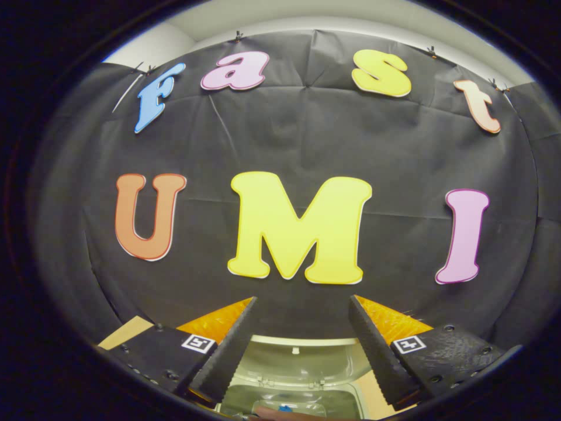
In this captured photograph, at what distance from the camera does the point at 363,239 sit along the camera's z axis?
397mm

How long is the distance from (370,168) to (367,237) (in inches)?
7.26

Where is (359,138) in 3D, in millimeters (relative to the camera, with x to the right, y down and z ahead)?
(187, -204, 397)

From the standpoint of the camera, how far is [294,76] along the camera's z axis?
1.348ft

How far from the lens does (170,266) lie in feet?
1.489

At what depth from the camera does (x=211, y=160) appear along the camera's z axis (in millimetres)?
459

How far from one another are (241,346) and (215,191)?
1.384ft

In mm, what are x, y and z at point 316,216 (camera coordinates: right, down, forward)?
(81, 14, 417)

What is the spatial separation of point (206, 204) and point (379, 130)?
49.1cm

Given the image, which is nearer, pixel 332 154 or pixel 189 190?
pixel 332 154

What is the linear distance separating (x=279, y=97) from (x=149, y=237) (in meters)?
0.580

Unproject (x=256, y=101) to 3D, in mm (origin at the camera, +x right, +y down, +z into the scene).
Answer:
(-80, -344, 437)

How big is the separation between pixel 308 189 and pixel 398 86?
45.4 centimetres

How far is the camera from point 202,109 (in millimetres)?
458

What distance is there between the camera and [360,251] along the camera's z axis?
0.398 m

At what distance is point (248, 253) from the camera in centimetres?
44.2

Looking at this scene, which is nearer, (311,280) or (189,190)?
(311,280)

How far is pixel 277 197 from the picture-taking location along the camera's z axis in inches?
17.00

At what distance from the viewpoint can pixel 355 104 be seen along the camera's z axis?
39.1 centimetres

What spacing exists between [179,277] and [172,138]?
0.467m
